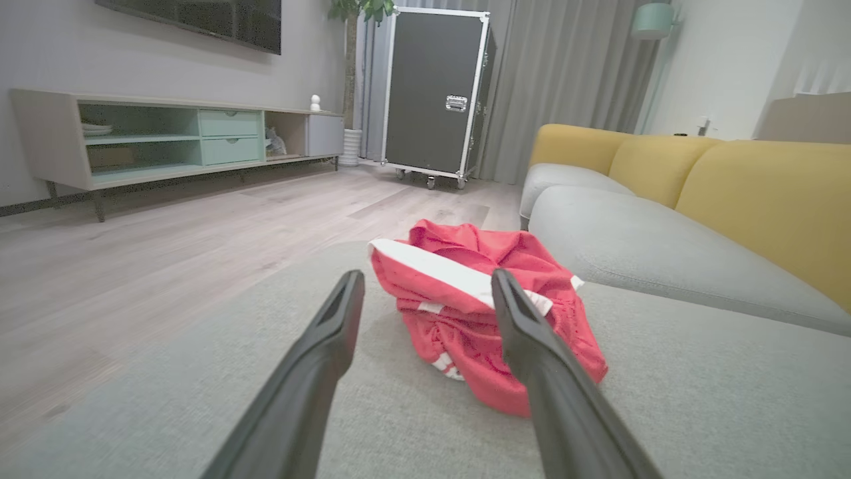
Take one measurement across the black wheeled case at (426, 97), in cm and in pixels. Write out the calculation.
Actual span ≈ 74.3 cm
Edges: (384, 94), (479, 102)
Span in the image = sqrt((479 - 384)^2 + (102 - 94)^2) = 95 px
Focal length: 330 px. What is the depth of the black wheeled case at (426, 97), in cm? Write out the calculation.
Depth = focal length * actual span / span in the image = 330 * 74.3 / 95 = 258.1 cm
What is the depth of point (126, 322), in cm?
78.9
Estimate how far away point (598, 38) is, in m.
2.993
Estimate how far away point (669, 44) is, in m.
2.689
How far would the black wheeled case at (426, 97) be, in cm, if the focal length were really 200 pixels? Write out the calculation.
Depth = focal length * actual span / span in the image = 200 * 74.3 / 95 = 156.4 cm
